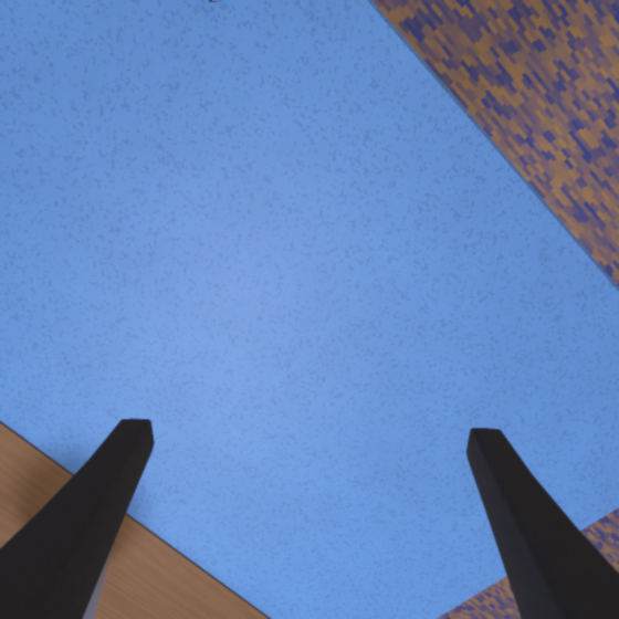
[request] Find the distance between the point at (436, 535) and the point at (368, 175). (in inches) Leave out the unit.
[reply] 10.4
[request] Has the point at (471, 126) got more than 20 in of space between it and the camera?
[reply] no
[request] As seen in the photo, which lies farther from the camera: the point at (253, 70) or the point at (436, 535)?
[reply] point at (436, 535)
